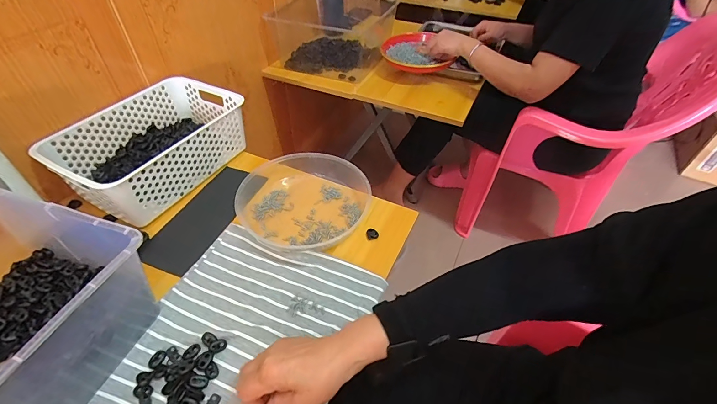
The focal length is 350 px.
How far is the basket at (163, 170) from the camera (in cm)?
66.6
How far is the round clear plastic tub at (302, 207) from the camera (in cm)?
62.0
